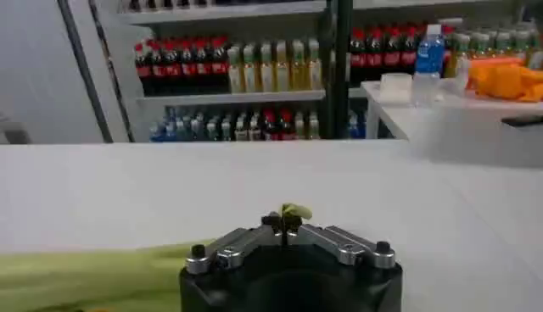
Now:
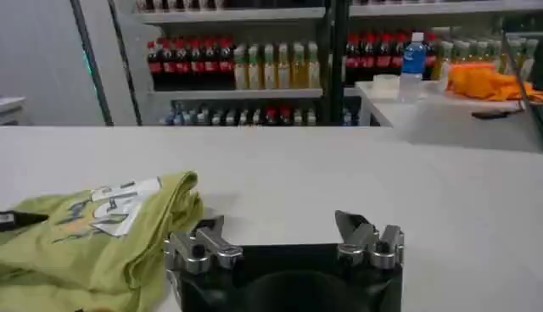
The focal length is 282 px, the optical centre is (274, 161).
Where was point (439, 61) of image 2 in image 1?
[453, 56]
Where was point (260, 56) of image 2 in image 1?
[256, 56]
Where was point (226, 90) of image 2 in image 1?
[221, 94]
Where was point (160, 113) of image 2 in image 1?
[152, 120]
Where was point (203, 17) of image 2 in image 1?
[193, 15]
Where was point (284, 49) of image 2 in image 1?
[282, 48]
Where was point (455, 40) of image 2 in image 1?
[471, 32]
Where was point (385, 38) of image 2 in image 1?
[394, 32]
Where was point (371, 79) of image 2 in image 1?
[378, 78]
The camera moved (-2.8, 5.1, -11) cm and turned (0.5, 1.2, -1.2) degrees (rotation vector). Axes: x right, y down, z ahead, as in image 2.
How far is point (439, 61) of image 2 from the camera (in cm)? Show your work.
Same point in image 1: (453, 56)
Lens distortion: small
Without the rotation = (453, 56) rotated by (-0.5, -1.2, 1.2) degrees = (446, 64)
Disparity in x = 446 − 439 = 7 px, too small to triangulate
Depth ≈ 132.0 cm
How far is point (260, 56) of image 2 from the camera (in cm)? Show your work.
Same point in image 1: (256, 56)
Lens distortion: small
Without the rotation = (256, 56) rotated by (-0.5, -1.2, 1.2) degrees = (252, 58)
Disparity in x = 252 − 260 = -8 px, too small to triangulate
Depth ≈ 138.0 cm
